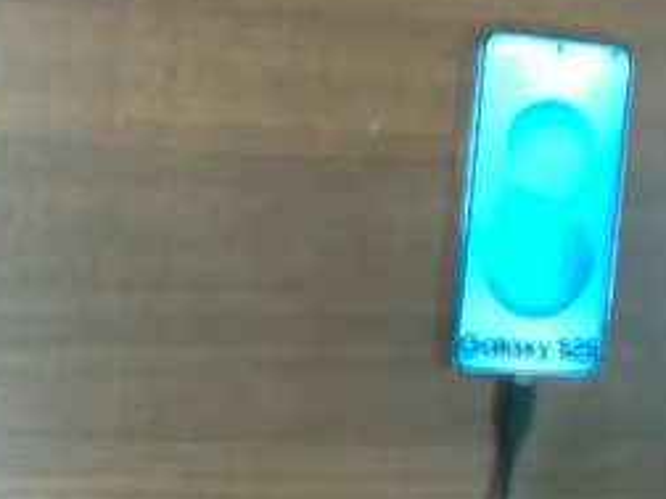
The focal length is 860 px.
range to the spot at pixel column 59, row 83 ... 33.0 centimeters.
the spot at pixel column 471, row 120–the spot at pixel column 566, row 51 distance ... 5.0 centimeters.
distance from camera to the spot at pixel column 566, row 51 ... 36.0 centimeters.
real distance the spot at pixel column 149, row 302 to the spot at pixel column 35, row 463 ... 7.7 centimeters.
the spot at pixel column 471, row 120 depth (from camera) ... 36.3 centimeters.
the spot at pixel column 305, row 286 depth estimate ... 35.6 centimeters.
